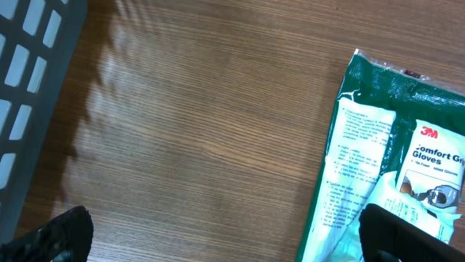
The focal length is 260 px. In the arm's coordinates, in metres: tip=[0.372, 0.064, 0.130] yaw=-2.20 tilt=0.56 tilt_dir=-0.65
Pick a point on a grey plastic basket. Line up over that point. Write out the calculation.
Grey plastic basket: at (28, 17)
Going straight down, the gripper lands at: (223, 181)
Gap right in the picture ≈ -0.128 m
Gap up in the picture ≈ 0.111 m
Picture right, in the arm's axes = (cos(yaw), sin(yaw)) = (cos(-2.20), sin(-2.20)) = (-0.589, -0.808)
Picture up, in the arm's axes = (-sin(yaw), cos(yaw)) = (0.808, -0.589)
Move = gap right * picture right + gap up * picture up = -0.128 * (-0.589, -0.808) + 0.111 * (0.808, -0.589) = (0.165, 0.038) m
Target = tip + move = (0.372, 0.064) + (0.165, 0.038) = (0.537, 0.102) m
Distance to move = sqrt(0.165^2 + 0.038^2) = 0.169 m
Lined up before moving (within 0.02 m)? 0.169 >= 0.02, so no
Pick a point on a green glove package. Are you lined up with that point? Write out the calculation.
Green glove package: at (402, 132)
Going straight down, the gripper lands at: (223, 181)
Gap right in the picture ≈ 0.162 m
Gap up in the picture ≈ 0.045 m
Picture right, in the arm's axes = (cos(yaw), sin(yaw)) = (cos(-2.20), sin(-2.20)) = (-0.589, -0.808)
Picture up, in the arm's axes = (-sin(yaw), cos(yaw)) = (0.808, -0.589)
Move = gap right * picture right + gap up * picture up = 0.162 * (-0.589, -0.808) + 0.045 * (0.808, -0.589) = (-0.059, -0.157) m
Target = tip + move = (0.372, 0.064) + (-0.059, -0.157) = (0.313, -0.093) m
Distance to move = sqrt((-0.059)^2 + (-0.157)^2) = 0.168 m
Lined up (within 0.02 m)? 0.168 >= 0.02, so no
